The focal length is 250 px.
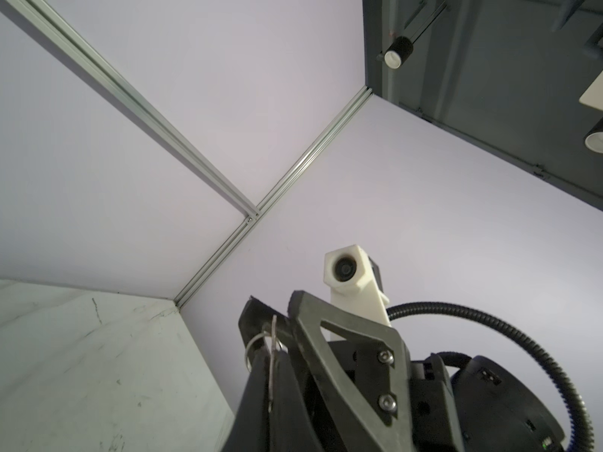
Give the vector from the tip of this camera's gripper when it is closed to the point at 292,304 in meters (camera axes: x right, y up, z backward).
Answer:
(0.007, 0.017, -0.018)

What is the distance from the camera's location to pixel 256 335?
5.01 inches

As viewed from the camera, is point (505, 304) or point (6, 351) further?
point (505, 304)

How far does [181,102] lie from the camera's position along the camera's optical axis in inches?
18.28

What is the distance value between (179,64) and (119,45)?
0.310 feet

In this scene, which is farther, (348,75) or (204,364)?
(348,75)

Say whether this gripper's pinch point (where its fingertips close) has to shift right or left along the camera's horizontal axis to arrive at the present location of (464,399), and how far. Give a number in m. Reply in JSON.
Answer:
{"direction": "right", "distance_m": 0.122}

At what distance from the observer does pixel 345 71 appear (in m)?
0.77

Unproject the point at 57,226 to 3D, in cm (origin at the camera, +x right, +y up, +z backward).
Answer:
(-47.1, -0.1, -44.0)

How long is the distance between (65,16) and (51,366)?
0.48m

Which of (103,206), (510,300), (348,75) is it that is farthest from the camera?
(348,75)

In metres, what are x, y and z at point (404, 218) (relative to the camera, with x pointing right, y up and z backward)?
(0.284, 0.020, -0.756)

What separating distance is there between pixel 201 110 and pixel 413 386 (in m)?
0.54

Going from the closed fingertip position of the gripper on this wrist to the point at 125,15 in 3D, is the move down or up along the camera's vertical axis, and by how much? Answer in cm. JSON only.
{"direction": "up", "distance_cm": 33.3}

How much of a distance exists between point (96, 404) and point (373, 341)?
50.3 centimetres

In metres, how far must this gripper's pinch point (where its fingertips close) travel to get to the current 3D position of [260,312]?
0.04

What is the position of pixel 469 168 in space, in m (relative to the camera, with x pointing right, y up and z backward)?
(0.454, 0.148, -0.752)

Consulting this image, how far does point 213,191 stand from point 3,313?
0.45 metres

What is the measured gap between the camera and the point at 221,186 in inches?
25.57

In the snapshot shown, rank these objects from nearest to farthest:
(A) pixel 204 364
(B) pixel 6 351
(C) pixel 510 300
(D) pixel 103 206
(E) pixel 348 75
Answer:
(B) pixel 6 351, (D) pixel 103 206, (C) pixel 510 300, (A) pixel 204 364, (E) pixel 348 75

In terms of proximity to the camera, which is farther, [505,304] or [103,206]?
[505,304]

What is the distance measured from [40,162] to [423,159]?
890 mm

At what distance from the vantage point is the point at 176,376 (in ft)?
1.90

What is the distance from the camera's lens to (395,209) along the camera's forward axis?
76.8 centimetres

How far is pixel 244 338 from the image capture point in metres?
0.12

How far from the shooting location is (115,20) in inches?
12.99

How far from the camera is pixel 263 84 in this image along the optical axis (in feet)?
1.91
